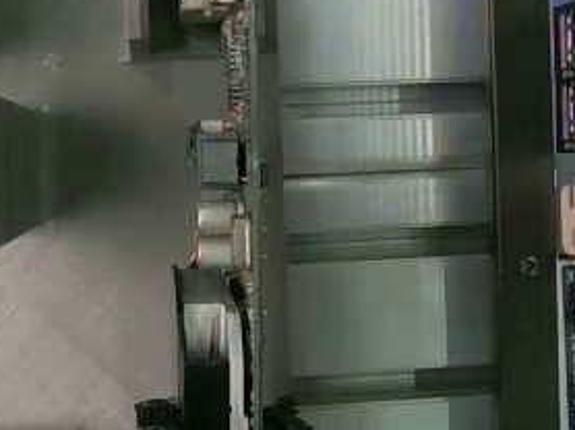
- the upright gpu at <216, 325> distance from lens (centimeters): 14
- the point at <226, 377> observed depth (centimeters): 14
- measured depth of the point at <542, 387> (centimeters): 22
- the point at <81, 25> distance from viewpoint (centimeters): 21
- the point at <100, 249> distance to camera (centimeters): 21
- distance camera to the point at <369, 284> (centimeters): 23
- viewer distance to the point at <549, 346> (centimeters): 22
